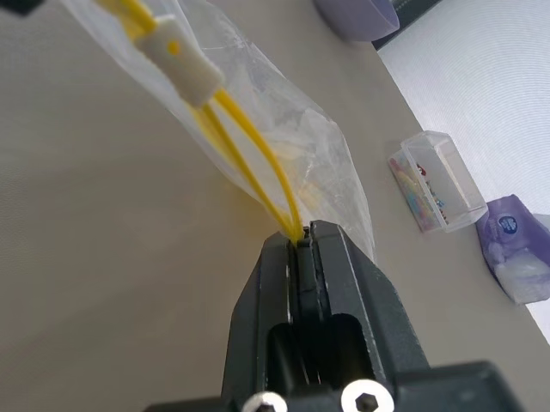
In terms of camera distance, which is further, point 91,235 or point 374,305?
point 91,235

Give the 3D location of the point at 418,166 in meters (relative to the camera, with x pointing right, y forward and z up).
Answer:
(0.178, 0.412, 0.048)

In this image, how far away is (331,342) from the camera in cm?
6.4

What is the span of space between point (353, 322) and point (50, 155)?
0.11 metres

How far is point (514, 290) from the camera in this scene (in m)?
0.46

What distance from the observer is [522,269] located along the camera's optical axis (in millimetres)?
443

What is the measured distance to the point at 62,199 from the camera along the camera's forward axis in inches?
4.39

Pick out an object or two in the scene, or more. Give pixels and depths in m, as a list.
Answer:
- white slider (180, 56): 0.053 m

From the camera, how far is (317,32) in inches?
14.73

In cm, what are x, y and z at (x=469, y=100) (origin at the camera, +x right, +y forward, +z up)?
(40.4, 68.9, 21.4)

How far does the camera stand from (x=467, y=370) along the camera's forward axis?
0.05 m

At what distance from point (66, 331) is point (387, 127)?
1.286 feet

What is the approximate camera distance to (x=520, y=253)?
447 millimetres

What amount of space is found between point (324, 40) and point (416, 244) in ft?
0.80

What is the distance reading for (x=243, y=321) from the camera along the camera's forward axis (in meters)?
0.07

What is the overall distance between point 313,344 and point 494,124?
770 millimetres

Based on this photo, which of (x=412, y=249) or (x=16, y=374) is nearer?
(x=16, y=374)

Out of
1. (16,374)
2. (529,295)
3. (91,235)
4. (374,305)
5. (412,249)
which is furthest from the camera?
(529,295)
